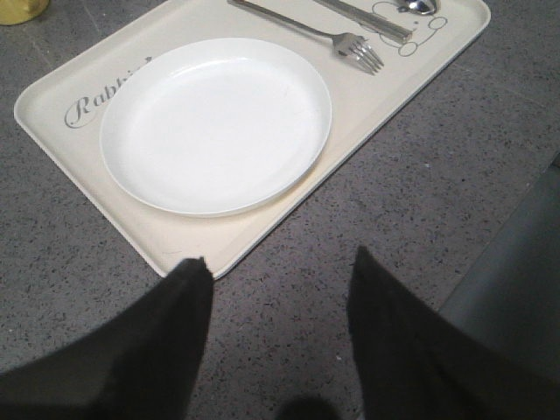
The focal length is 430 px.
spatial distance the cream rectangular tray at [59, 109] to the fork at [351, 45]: 27 cm
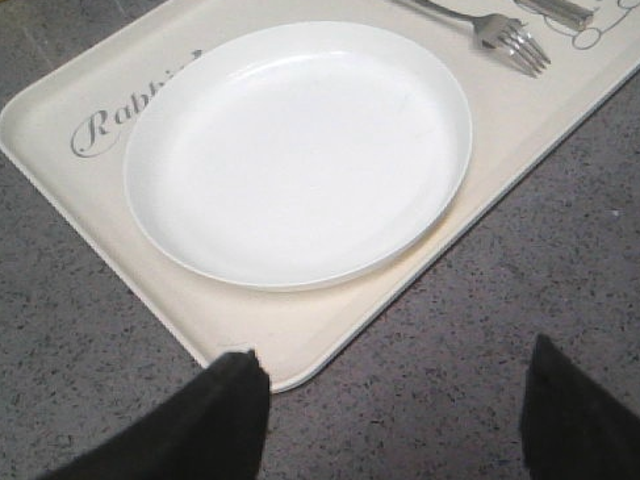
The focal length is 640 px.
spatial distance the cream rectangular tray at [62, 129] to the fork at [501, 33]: 27 cm
